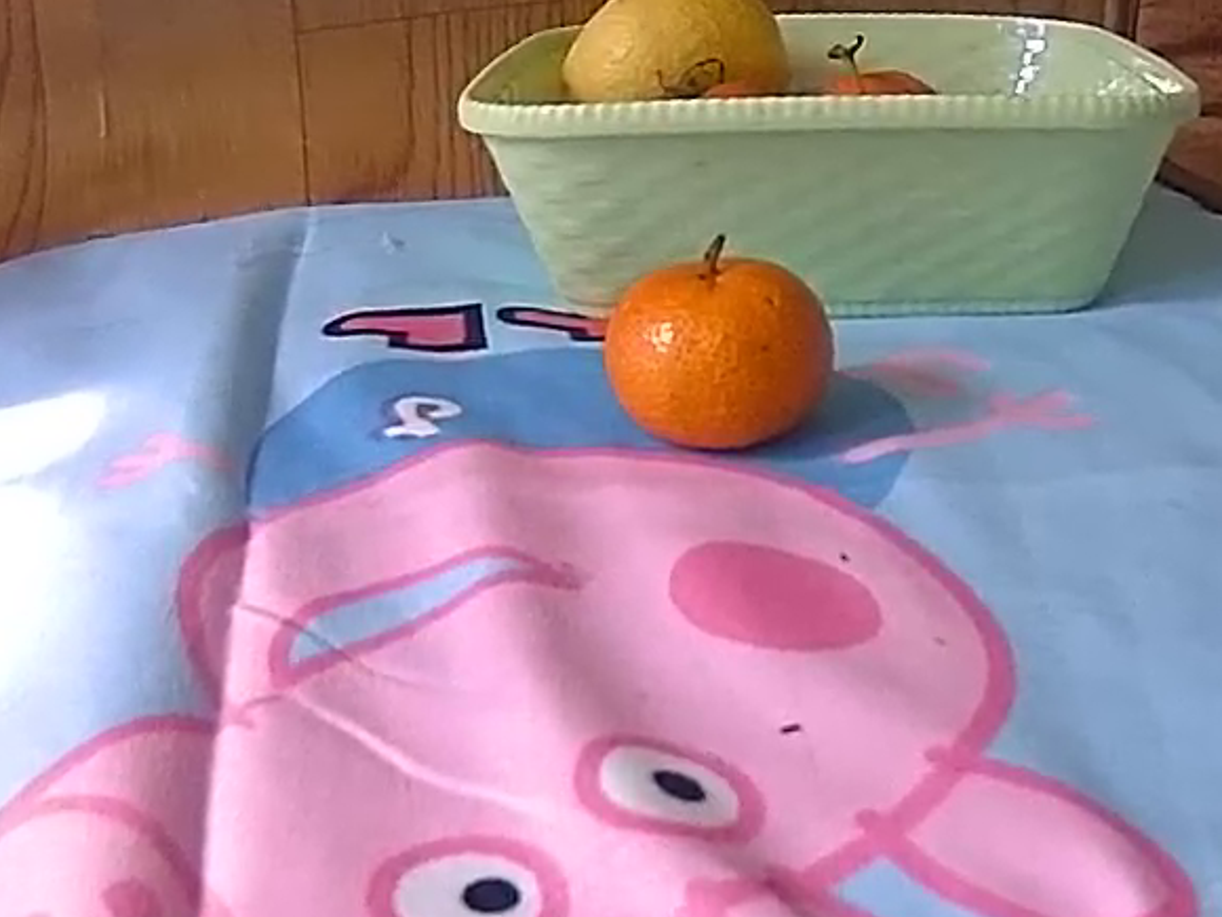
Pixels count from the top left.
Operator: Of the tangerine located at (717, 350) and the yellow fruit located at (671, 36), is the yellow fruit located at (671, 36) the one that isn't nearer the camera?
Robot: Yes
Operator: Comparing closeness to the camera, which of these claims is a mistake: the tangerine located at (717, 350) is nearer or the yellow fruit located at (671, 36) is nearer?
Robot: The yellow fruit is nearer
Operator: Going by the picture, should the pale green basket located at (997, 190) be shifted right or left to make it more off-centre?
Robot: Right
